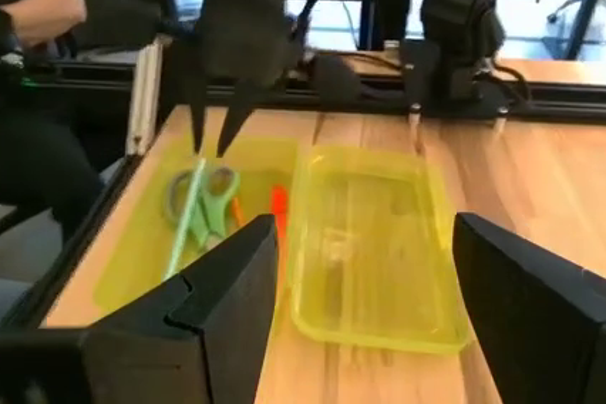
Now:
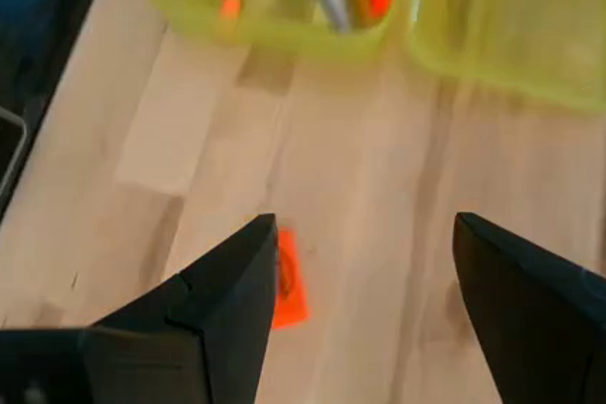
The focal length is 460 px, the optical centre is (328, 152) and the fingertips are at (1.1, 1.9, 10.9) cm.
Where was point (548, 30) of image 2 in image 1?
[401, 298]
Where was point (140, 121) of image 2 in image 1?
out of view
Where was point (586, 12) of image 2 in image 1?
[424, 281]
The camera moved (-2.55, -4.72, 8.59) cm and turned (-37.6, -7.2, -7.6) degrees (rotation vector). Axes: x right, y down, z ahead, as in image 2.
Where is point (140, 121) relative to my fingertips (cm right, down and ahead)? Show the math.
Same point in image 1: out of view, so can't triangulate
Depth by eye ≈ 26.3 cm
Right of the camera ≈ -10.9 cm
Down from the camera ≈ -1.8 cm
From the fingertips = (right, down, depth) - fingertips = (-10.9, -1.8, 26.3) - (1.1, 1.9, 10.9) = (-12.0, -3.7, 15.4) cm
If I closed now, would that point be between the fingertips? no
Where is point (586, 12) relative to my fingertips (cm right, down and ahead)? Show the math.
Same point in image 1: (424, 281)
Lens distortion: small
Without the rotation = (424, 281) rotated by (37.6, 7.2, 7.6) degrees = (494, -16)
Shift in x = 494 - 586 = -92 px
Pixels from centre = 494 - 328 = 166 px
Depth = (focal length * move right - pixels from centre * move ahead) / shift = (460 * (-2.55) - 166 * 8.59) / (-92) = (-1173 - 1425.94) / (-92) = -2598.94 / (-92) = 28.2 cm
Right of the camera ≈ 16.0 cm
Down from the camera ≈ -8.8 cm
From the fingertips = (right, down, depth) - fingertips = (16.0, -8.8, 28.2) - (1.1, 1.9, 10.9) = (14.9, -10.7, 17.3) cm
If I closed now, would that point be between the fingertips? no
